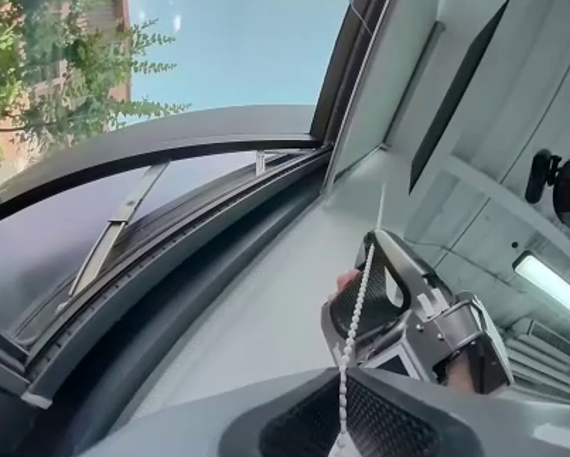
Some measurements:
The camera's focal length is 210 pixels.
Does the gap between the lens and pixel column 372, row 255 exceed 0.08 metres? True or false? true
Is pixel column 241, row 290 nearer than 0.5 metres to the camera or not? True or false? true
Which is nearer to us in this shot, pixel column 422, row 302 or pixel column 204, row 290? For pixel column 422, row 302 versus pixel column 204, row 290, closer to the camera is pixel column 422, row 302.
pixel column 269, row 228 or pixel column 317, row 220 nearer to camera Of pixel column 269, row 228 and pixel column 317, row 220, the lower depth value goes to pixel column 269, row 228.
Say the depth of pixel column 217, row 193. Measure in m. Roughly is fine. The z-distance from the camera to pixel column 217, row 193 is 0.36 metres.
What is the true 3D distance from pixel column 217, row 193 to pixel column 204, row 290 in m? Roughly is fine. The vector from pixel column 217, row 193 to pixel column 204, row 290 has a length of 0.18 metres.
